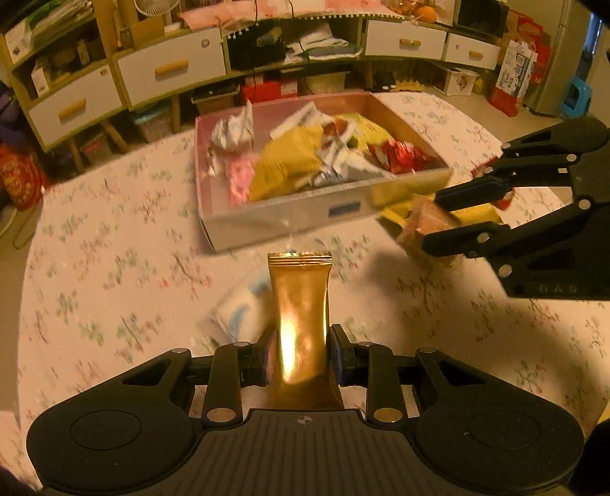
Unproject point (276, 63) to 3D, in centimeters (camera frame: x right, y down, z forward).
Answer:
(-10.9, -74.4, 86.2)

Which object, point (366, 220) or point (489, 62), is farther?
point (489, 62)

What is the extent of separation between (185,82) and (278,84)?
0.361 meters

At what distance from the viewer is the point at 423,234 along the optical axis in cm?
17.3

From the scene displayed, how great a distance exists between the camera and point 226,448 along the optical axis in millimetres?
46

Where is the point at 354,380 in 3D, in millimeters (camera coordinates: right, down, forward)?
(19, 45, 103)

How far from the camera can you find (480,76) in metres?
1.162

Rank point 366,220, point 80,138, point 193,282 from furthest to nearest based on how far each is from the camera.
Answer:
1. point 80,138
2. point 366,220
3. point 193,282

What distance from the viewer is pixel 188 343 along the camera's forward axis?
211 mm

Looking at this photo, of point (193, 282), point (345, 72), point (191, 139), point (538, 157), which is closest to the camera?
point (538, 157)

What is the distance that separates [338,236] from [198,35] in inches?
35.94

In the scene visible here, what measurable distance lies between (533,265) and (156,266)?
29.4 centimetres

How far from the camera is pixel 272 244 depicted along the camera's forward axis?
0.861 ft

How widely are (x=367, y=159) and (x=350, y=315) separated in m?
0.179

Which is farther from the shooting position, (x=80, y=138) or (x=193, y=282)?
(x=80, y=138)

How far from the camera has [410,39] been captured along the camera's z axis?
2.935 feet

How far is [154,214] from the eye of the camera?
0.951ft

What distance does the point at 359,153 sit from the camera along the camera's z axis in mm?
306

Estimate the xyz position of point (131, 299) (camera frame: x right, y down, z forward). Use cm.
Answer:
(-16.6, 3.3, 23.2)

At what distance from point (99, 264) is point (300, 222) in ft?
0.738

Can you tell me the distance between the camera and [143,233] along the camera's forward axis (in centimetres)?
27.5

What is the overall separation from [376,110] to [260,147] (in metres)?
0.173

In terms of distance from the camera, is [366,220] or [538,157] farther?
[366,220]
